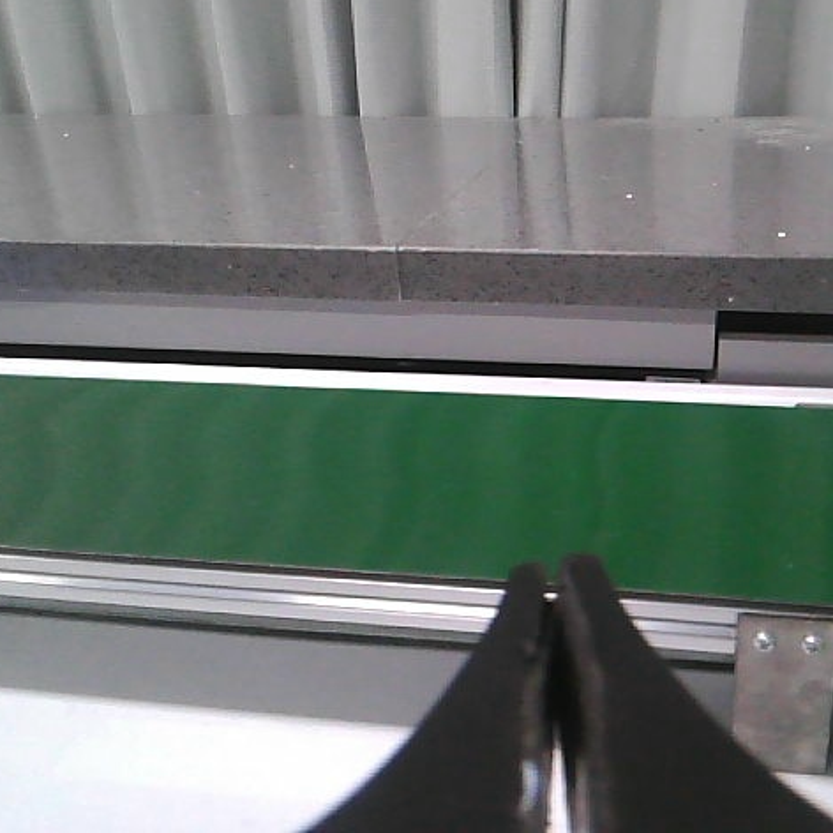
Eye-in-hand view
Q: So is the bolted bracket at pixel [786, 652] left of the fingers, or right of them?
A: right
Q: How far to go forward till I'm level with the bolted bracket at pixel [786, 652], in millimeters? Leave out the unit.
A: 149
